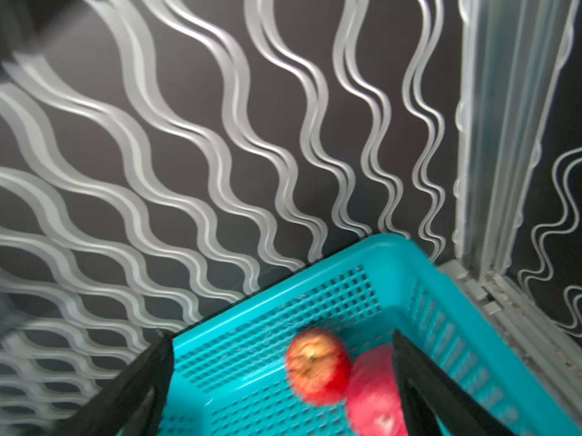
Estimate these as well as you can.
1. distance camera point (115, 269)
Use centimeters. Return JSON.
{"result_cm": 22.4}
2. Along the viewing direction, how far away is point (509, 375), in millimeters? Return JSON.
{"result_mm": 159}
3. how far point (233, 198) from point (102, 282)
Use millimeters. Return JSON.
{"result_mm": 152}
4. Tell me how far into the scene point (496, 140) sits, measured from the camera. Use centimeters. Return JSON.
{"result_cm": 21.0}
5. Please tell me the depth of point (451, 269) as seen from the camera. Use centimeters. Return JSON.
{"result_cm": 32.5}
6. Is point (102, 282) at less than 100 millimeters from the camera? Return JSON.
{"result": false}
